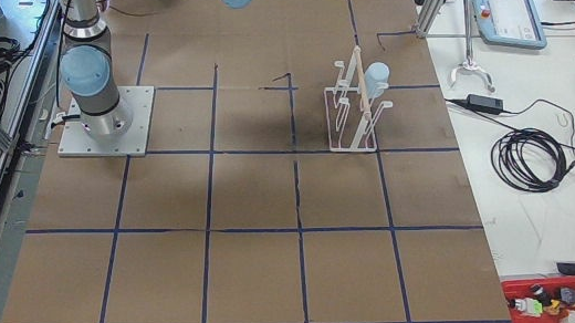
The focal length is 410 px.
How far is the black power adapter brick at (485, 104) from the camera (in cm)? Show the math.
Edges: (467, 101), (503, 106)
Actual span ≈ 11.8 cm
Apparent span = √((503 − 467)² + (106 − 101)²) = 36 px
Distance = focal length × actual span ÷ apparent span = 410 × 11.8 ÷ 36 = 134.4 cm
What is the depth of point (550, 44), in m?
1.480
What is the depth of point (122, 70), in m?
1.341
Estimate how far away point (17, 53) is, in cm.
229.1
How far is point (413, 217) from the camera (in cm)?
107.4
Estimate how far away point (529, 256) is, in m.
1.098
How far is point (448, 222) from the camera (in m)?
1.064
